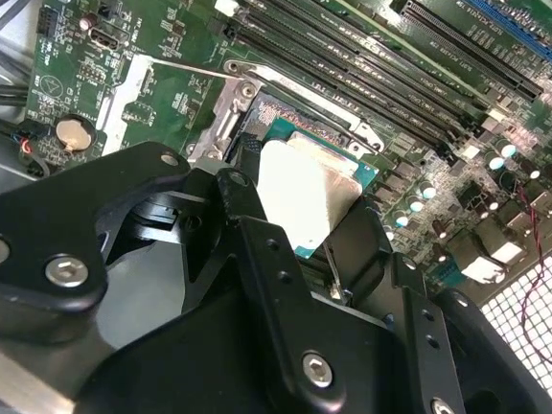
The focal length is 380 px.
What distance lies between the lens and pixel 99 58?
0.661 feet

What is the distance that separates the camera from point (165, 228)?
0.343 feet

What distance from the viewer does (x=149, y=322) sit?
209 millimetres

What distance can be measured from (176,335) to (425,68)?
0.616ft

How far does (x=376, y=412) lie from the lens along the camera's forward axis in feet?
0.22

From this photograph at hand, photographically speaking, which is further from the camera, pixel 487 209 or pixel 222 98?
pixel 487 209

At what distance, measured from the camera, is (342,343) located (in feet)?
0.26

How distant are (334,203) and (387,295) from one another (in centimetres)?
5.2

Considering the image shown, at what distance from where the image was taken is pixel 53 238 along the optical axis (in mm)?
64

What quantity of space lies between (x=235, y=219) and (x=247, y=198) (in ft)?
0.04

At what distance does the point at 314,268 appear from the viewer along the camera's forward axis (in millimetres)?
283

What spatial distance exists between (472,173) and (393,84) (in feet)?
0.27

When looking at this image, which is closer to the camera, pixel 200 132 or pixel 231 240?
pixel 231 240

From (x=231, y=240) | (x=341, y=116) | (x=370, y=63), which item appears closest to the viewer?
(x=231, y=240)

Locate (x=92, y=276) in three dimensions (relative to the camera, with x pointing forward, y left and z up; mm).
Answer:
(62, 30, -11)

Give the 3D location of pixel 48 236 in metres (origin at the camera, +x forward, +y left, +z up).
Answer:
(0.064, 0.039, -0.005)

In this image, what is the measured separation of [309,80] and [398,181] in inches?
3.28

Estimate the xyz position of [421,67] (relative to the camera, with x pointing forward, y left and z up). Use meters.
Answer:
(0.196, -0.076, 0.073)

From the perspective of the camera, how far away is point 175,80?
0.678 ft

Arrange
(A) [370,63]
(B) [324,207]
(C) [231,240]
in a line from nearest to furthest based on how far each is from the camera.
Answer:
(C) [231,240]
(B) [324,207]
(A) [370,63]

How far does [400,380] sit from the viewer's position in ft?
0.24

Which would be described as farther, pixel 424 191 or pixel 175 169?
pixel 424 191

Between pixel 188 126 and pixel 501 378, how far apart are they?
0.19 meters
